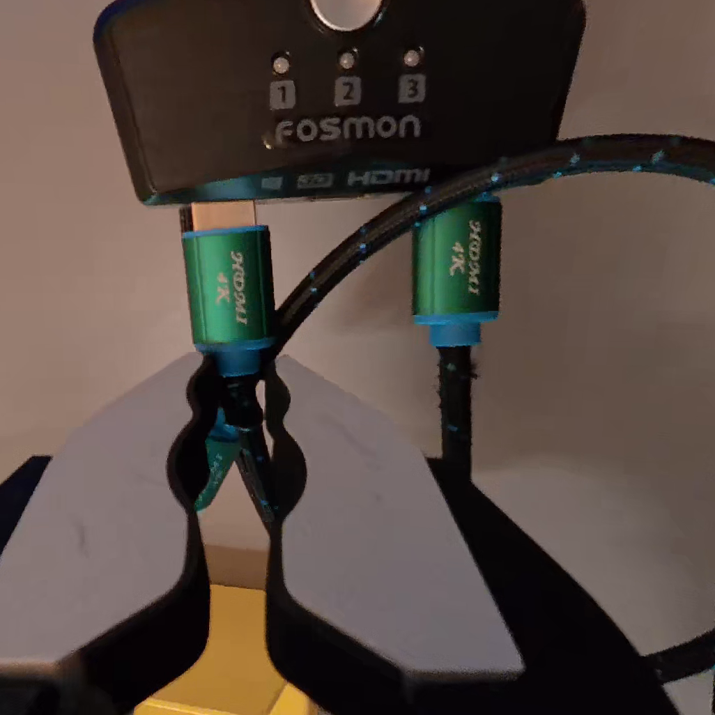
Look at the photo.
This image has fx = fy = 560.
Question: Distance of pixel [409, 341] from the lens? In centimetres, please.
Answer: 28.7 centimetres

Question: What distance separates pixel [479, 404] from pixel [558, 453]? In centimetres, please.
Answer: 4.5 centimetres

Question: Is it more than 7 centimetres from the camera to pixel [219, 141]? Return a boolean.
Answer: true

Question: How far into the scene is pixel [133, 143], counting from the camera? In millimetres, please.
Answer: 114 millimetres

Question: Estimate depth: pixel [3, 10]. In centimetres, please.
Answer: 24.9 centimetres

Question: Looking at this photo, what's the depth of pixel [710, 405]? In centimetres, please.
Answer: 29.1 centimetres

